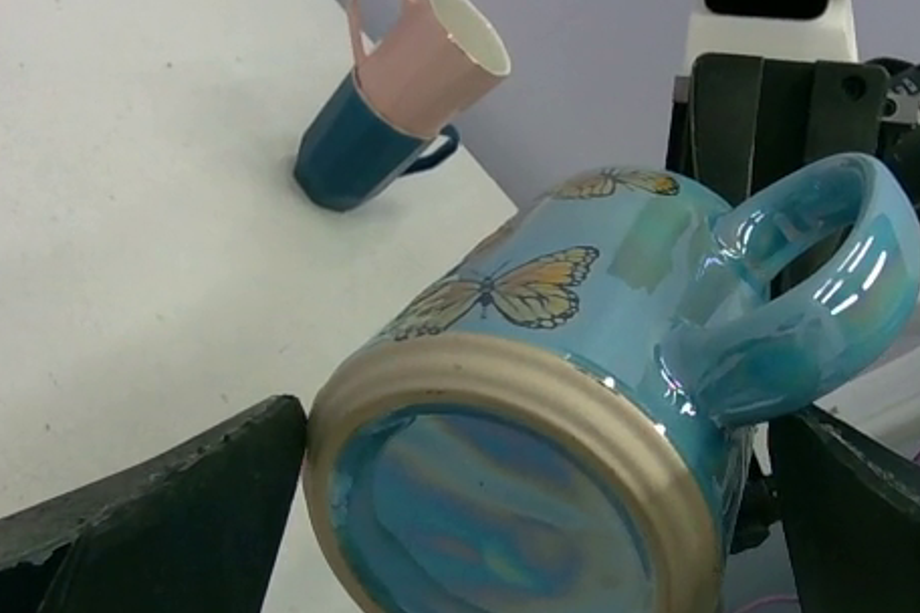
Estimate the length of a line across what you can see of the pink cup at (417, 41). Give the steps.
Actual size: about 10.9 cm
Opposite edges: (359, 89), (469, 0)
Size in the image = sqrt((469 - 359)^2 + (89 - 0)^2) = 141 px
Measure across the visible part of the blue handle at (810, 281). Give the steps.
Actual size: about 5.1 cm
Opposite edges: (668, 372), (914, 216)
Size in the image = sqrt((914 - 668)^2 + (372 - 216)^2) = 291 px
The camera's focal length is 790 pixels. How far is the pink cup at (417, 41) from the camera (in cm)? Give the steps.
Depth = focal length * actual size / size in the image = 790 * 10.9 / 141 = 61.1 cm
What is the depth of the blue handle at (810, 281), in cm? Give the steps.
Depth = focal length * actual size / size in the image = 790 * 5.1 / 291 = 13.8 cm
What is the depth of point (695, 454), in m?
0.12
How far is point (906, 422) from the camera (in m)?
0.54
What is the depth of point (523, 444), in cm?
12.2
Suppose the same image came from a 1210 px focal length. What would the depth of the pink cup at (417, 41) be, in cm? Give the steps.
Depth = focal length * actual size / size in the image = 1210 * 10.9 / 141 = 93.5 cm
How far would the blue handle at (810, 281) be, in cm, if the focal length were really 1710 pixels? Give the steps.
Depth = focal length * actual size / size in the image = 1710 * 5.1 / 291 = 30.0 cm
